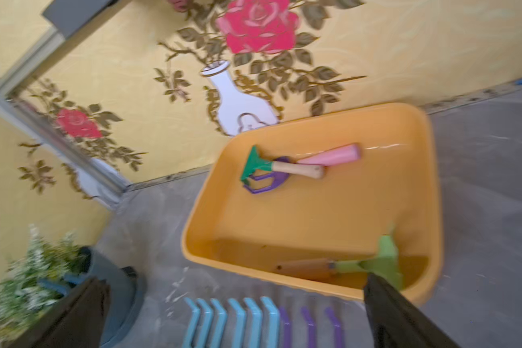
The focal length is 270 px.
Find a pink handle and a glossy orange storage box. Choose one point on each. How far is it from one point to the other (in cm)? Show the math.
Pink handle: at (346, 154), depth ~ 43.6 cm
Glossy orange storage box: at (330, 216), depth ~ 40.3 cm
Offset in the image plane ~ 9.2 cm
Depth offset = 43.6 - 40.3 = 3.3 cm
Straight-line distance = sqrt(offset in the image plane**2 + depth offset**2) = sqrt(9.2**2 + 3.3**2) = 9.8 cm
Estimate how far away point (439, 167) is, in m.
0.36
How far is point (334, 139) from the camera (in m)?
0.47
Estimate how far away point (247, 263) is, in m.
0.43
